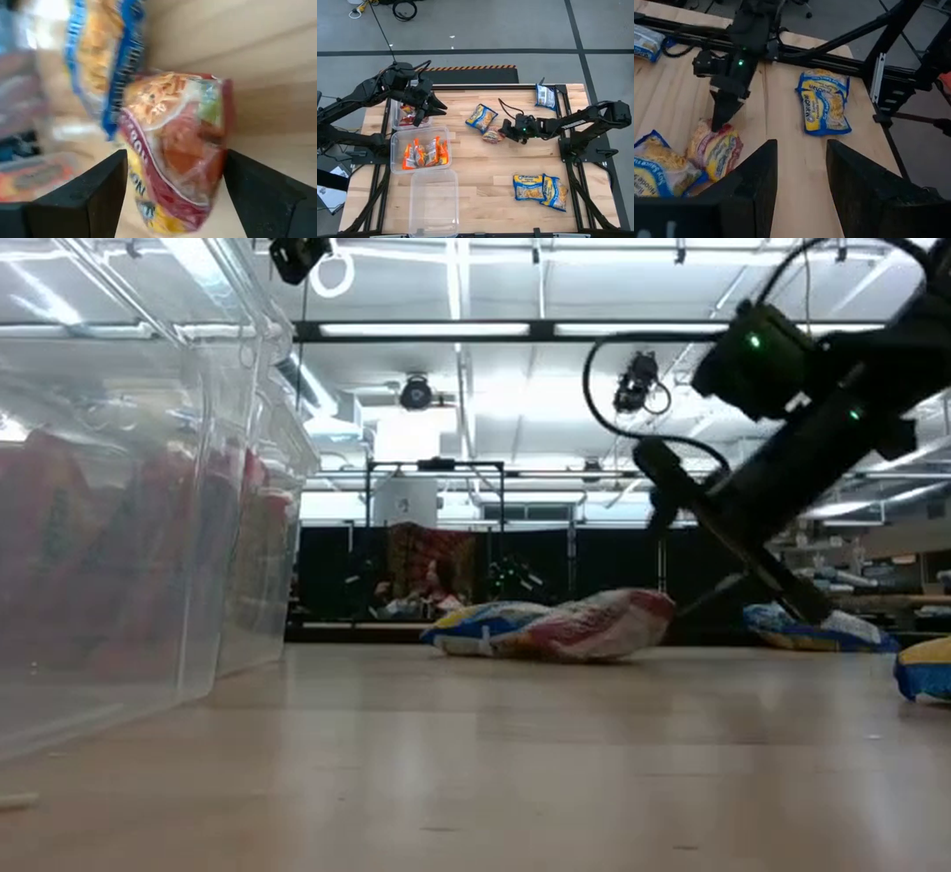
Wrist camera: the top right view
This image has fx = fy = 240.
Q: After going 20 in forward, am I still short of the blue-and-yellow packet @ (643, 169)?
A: no
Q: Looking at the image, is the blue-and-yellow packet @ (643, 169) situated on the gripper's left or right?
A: From what I can see, left.
